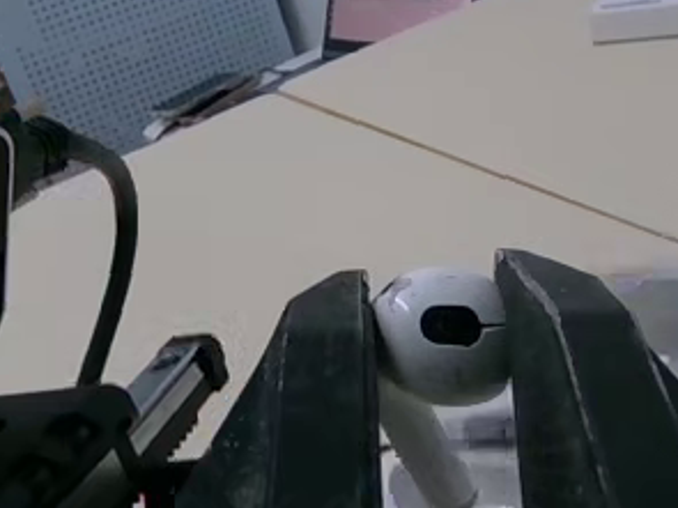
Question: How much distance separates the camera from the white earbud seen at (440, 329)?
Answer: 0.093 m

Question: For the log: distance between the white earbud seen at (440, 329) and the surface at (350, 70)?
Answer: 0.674 m

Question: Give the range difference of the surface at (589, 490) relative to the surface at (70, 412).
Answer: -0.087 m

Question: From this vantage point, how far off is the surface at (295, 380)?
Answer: 0.073 m

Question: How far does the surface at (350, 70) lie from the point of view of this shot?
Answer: 0.747 m

